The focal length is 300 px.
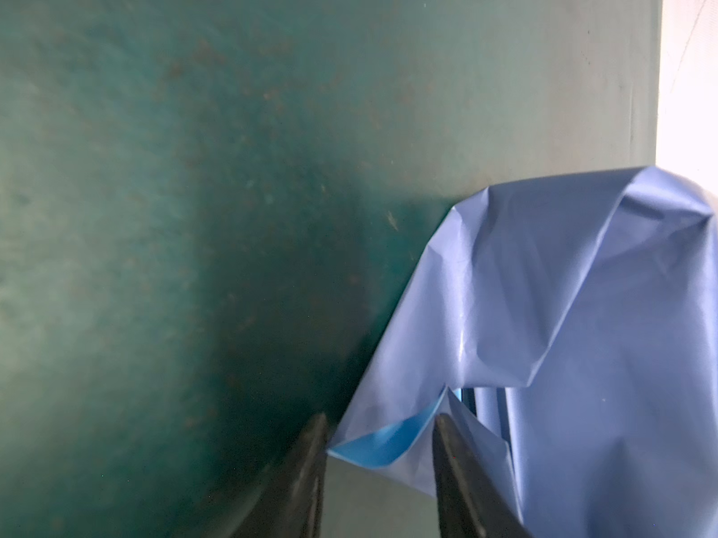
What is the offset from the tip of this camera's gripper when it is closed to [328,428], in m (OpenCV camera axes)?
(-0.014, 0.002, 0.005)

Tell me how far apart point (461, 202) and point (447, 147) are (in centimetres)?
2.3

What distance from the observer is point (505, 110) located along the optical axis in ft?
0.488

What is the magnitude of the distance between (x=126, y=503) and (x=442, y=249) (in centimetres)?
11.4

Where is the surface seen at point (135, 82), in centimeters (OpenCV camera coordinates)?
(-4.6, -3.6, 6.4)

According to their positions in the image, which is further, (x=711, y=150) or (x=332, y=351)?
(x=711, y=150)

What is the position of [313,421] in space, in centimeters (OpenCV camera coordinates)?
(-1.3, 4.2, 9.1)

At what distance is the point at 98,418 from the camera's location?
0.066 meters

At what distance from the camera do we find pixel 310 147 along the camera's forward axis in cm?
8.8

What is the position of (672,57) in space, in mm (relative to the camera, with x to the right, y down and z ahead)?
(438, -277, 384)

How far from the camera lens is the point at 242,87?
0.248ft

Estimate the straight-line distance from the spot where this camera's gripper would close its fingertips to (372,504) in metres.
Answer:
0.039

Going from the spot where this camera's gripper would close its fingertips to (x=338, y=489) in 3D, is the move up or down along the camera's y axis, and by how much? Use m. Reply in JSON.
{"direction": "down", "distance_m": 0.022}

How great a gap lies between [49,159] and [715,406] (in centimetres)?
17.3

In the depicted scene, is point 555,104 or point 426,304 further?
point 555,104

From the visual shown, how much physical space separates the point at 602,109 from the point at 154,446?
0.352 metres

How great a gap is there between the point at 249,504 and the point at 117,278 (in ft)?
0.215

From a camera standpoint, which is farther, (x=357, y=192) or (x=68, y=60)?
(x=357, y=192)

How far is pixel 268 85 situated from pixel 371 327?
0.251 feet

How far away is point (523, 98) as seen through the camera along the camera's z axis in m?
0.160

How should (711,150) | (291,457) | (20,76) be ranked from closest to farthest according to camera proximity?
(20,76), (291,457), (711,150)

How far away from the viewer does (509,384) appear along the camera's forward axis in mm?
115

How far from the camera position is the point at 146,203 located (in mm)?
67

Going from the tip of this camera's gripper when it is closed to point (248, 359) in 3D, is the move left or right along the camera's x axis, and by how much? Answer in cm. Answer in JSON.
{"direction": "left", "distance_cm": 3.3}

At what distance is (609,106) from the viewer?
0.257 m

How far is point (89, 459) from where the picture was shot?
6.5 centimetres

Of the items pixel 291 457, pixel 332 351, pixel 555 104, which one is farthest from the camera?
pixel 555 104
